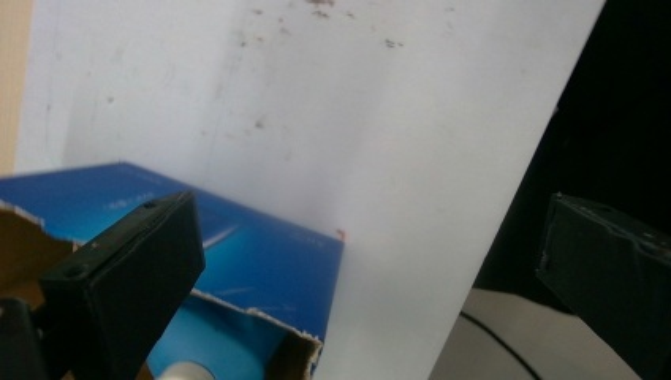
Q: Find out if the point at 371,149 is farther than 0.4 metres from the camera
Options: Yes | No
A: No
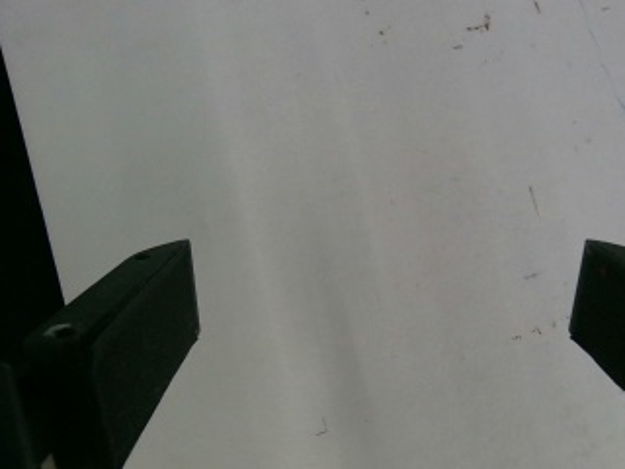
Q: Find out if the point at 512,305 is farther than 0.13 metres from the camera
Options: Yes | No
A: Yes
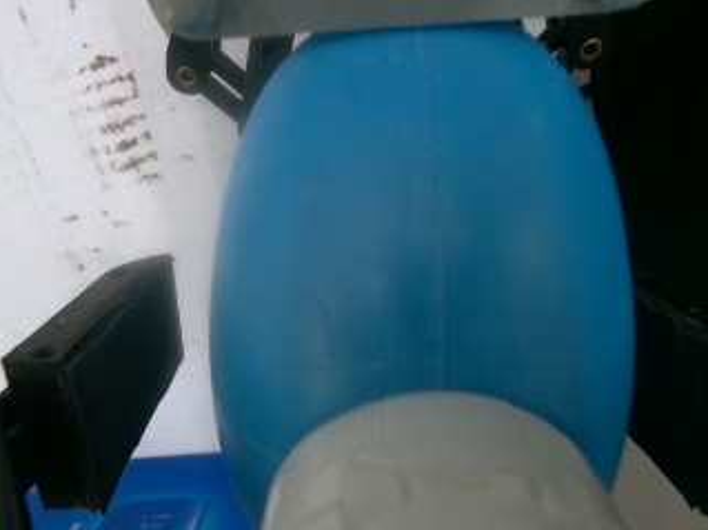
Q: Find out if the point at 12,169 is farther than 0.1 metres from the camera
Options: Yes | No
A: Yes
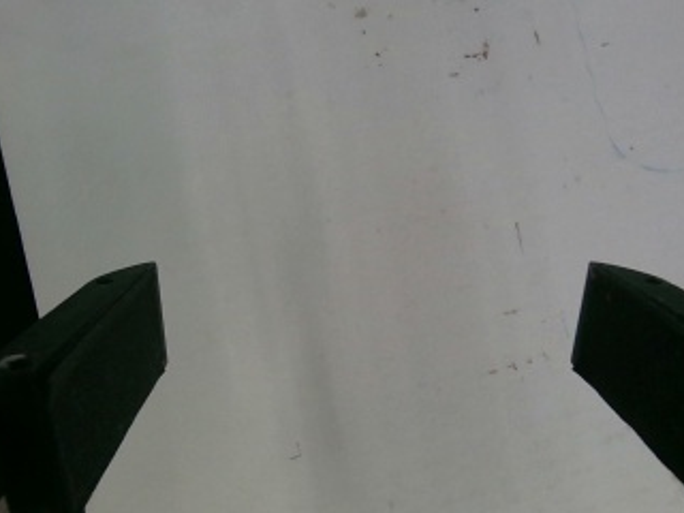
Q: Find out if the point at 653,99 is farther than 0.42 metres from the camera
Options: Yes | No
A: No
